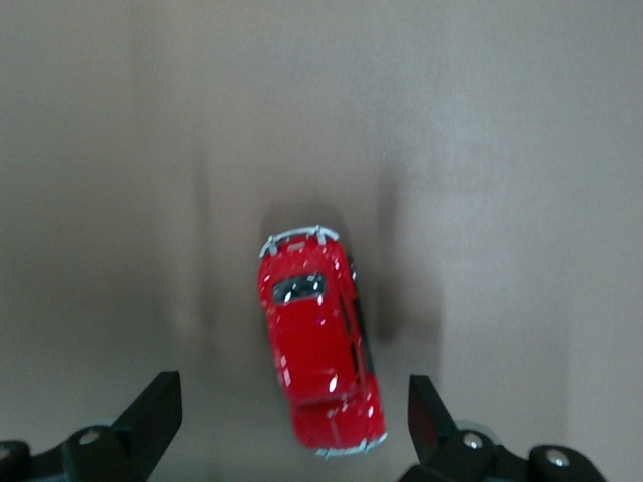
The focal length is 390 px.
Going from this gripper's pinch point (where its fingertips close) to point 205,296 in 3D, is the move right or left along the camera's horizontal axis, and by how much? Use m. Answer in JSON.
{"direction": "left", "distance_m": 0.051}

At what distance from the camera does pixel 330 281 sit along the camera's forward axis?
16.9 centimetres

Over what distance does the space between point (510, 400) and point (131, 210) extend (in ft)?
0.708

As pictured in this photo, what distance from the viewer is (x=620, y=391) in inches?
7.34

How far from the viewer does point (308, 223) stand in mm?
193

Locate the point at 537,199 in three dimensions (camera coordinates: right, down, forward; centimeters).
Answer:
(9.9, -2.0, 18.0)

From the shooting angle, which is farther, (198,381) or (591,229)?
(198,381)

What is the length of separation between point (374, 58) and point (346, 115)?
0.029m

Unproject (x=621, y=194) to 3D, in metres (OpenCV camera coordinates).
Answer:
(0.136, -0.022, 0.176)

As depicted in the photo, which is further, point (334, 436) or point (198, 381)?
point (198, 381)

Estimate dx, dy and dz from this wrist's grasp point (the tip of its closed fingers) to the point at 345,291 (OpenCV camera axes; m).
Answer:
(0.020, -0.038, 0.011)

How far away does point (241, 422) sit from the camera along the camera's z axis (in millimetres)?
209

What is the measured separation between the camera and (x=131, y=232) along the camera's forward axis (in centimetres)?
20.2

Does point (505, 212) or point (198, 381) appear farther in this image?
point (198, 381)

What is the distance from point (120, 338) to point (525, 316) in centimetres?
21.1

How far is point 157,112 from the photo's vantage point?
0.193 m

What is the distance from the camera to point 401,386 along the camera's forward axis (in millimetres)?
198

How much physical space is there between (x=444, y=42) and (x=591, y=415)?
192 millimetres

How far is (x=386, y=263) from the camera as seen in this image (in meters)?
0.191

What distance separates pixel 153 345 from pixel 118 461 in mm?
119

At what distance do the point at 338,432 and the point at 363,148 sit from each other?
13.2cm

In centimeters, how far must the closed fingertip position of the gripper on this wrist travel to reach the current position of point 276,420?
5.7

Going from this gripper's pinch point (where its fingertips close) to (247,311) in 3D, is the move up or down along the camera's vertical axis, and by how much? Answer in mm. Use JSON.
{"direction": "up", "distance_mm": 24}

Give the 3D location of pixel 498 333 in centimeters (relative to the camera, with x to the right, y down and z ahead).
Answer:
(8.6, 4.5, 18.9)

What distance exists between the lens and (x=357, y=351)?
0.172 meters
